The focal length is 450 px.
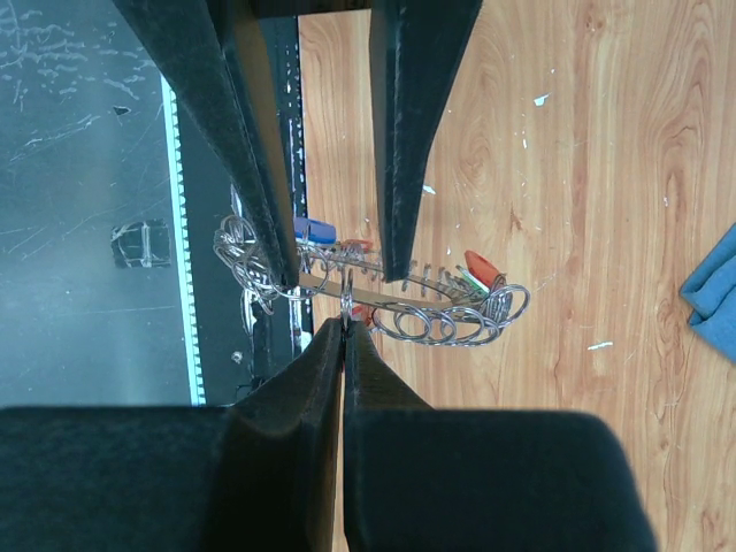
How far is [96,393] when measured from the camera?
0.465 metres

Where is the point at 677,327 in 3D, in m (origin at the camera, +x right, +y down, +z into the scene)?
(0.322, 0.056, 0.455)

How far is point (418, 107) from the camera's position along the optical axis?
0.091m

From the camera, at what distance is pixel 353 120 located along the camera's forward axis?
0.423 meters

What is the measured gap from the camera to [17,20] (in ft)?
1.333

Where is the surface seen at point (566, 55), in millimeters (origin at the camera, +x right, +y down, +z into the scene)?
(189, -203, 415)

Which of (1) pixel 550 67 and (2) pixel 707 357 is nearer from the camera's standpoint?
(1) pixel 550 67

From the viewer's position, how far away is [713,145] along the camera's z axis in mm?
427

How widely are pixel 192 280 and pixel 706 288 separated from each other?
19.81 inches

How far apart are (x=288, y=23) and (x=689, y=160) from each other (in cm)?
40.5

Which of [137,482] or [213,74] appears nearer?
[137,482]

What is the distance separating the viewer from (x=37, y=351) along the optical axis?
1.498 feet

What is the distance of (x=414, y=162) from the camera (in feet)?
0.327

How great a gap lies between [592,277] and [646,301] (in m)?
0.063

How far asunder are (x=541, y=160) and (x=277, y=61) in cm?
26.7

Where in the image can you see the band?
[380,297]

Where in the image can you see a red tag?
(481, 267)

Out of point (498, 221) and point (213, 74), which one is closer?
point (213, 74)

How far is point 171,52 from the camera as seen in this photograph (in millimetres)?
80
